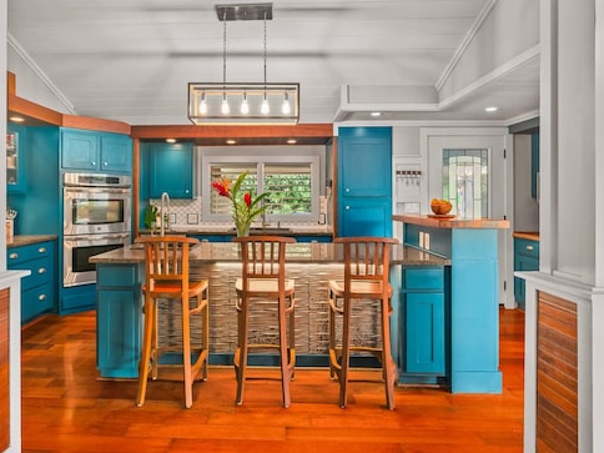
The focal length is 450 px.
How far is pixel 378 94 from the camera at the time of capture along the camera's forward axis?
4.55m

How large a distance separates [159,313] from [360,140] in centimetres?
331

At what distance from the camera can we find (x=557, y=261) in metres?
1.94

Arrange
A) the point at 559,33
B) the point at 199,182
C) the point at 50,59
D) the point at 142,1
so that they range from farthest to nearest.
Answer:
the point at 199,182 > the point at 50,59 > the point at 142,1 > the point at 559,33

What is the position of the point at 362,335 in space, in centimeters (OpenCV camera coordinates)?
(43, 79, 332)

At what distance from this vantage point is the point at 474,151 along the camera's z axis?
5.44m

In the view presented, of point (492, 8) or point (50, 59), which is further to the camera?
point (50, 59)

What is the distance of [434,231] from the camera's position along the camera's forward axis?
11.3ft

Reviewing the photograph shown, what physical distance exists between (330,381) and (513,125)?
376 centimetres

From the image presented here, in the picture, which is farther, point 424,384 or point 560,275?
point 424,384

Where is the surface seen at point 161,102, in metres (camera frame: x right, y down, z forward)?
(-1.72, -1.51, 5.36)

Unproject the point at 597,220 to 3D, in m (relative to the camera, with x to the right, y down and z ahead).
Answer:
(1.04, -0.02, 1.68)

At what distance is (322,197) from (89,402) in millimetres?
4179

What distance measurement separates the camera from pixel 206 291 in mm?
3099

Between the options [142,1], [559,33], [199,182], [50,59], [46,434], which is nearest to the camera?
[559,33]

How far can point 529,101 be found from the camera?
4.26m

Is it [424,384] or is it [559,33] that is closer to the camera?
[559,33]

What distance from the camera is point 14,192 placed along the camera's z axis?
4526mm

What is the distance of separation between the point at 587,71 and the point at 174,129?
185 inches

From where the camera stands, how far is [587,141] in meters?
1.73

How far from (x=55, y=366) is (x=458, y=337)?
2.92 metres

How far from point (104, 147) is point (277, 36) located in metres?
2.43

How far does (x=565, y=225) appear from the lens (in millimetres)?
1869
